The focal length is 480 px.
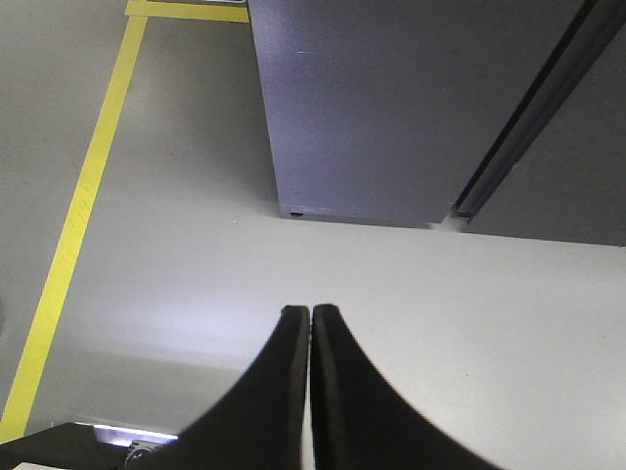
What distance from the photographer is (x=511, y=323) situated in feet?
3.240

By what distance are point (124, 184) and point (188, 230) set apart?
0.199 m

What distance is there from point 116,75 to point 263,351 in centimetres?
131.5

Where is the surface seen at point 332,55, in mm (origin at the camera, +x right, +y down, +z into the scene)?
(13, -209, 586)

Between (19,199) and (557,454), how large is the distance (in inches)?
49.85

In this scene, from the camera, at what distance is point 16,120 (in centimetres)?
119.7

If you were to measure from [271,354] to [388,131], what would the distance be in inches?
26.12

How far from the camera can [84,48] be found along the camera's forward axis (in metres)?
1.264

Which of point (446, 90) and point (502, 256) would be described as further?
point (502, 256)

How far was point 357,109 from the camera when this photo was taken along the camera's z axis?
678mm

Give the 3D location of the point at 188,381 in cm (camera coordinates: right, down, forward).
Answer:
(-26.7, 31.2, 96.6)

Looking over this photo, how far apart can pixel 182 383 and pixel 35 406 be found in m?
0.301

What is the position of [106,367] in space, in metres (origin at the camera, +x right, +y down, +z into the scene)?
(-0.441, 0.290, 0.985)

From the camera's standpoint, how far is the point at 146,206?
3.610ft

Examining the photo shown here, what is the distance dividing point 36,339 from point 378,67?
90.5 centimetres

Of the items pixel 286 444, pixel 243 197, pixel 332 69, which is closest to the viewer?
pixel 286 444

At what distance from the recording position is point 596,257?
1.023 meters

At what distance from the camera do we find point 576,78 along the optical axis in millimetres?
582

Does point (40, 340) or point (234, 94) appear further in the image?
point (234, 94)

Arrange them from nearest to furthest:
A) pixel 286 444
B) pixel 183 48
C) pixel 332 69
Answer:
pixel 286 444, pixel 332 69, pixel 183 48

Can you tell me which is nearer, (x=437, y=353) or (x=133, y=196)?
(x=437, y=353)

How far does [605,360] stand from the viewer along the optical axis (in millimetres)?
959

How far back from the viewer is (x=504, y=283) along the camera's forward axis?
1.013 m
